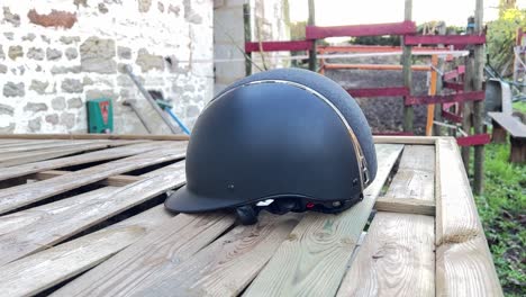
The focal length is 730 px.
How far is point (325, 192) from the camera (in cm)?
99.6
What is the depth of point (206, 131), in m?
1.03
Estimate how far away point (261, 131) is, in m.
1.00
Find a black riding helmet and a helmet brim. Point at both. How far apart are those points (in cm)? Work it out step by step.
Black riding helmet: at (277, 147), depth: about 99.8 cm
Helmet brim: at (196, 203), depth: about 102.7 cm
Difference in the image plane: about 13.8 cm
Depth difference = 102.7 - 99.8 = 2.9 cm
Total distance = sqrt(difference in the image plane^2 + depth difference^2) = sqrt(13.8^2 + 2.9^2) = 14.1 cm
